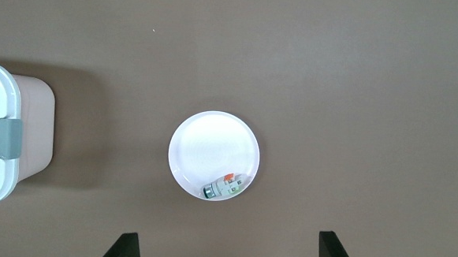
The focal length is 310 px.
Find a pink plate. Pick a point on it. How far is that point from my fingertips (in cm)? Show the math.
Where the fingertips would meet: pixel (229, 236), depth ≈ 16.4 cm
Pink plate: pixel (214, 154), depth ≈ 63.0 cm
Ahead = object depth - fingertip depth = 63.0 - 16.4 = 46.6 cm
Right of the fingertips ≈ -6.0 cm
Down from the fingertips ≈ 0.0 cm
Distance = √(ahead² + right² + down²) = √(46.6² + (-6.0)² + 0.0²) = 47.0 cm
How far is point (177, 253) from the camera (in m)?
0.658
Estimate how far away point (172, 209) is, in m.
0.648
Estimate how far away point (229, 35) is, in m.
0.610
